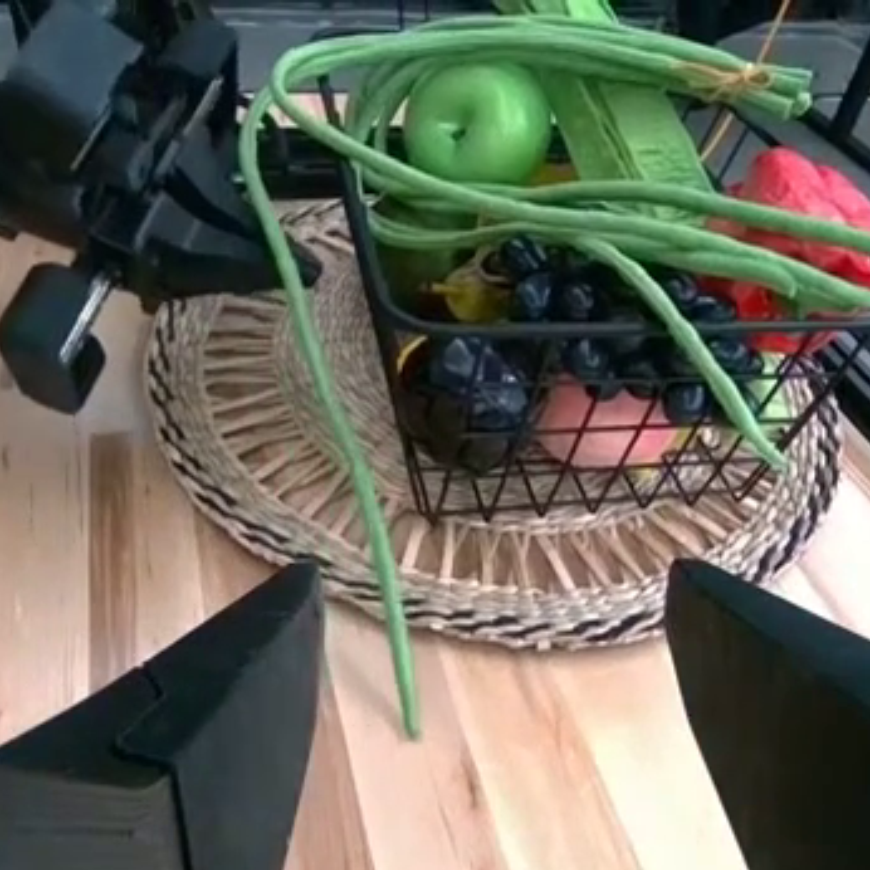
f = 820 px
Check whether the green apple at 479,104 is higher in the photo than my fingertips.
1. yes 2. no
1
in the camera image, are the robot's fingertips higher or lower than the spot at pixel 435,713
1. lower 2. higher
2
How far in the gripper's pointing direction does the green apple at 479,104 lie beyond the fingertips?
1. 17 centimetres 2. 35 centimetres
2
